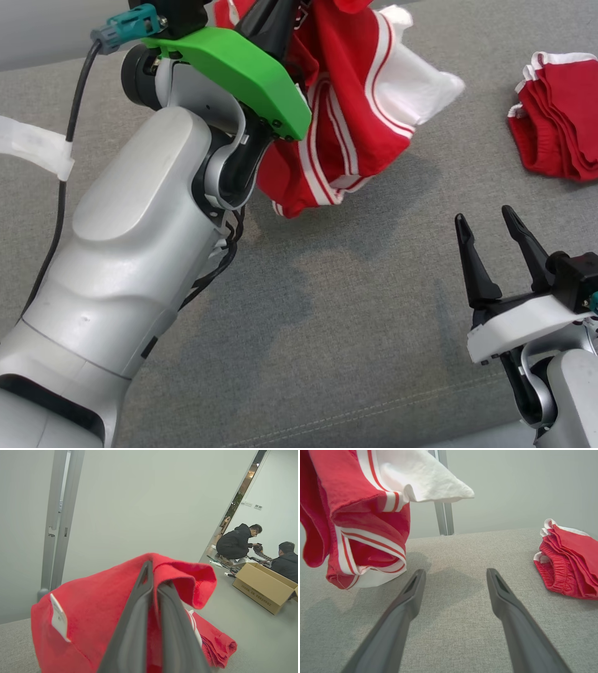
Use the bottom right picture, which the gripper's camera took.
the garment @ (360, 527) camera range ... 17 centimeters.
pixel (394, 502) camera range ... 16 centimeters.
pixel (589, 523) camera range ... 71 centimeters.
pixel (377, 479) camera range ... 16 centimeters.
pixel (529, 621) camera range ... 7 centimeters.
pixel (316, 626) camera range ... 23 centimeters.
